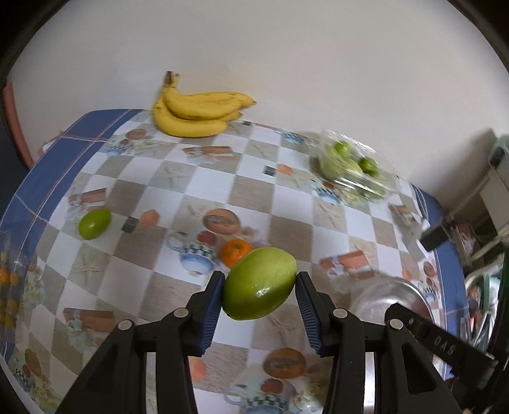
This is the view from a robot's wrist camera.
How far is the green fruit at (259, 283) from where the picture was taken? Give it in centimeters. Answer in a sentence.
The z-distance from the camera to the green fruit at (259, 283) is 10 centimeters.
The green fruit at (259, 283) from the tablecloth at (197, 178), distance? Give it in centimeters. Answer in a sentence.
The tablecloth at (197, 178) lies at a distance from the green fruit at (259, 283) of about 25 centimeters.
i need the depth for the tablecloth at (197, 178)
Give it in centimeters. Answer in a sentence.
The distance from the camera to the tablecloth at (197, 178) is 30 centimeters.
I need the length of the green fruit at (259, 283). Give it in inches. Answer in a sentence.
A ruler laid along the green fruit at (259, 283) would read about 2 inches.
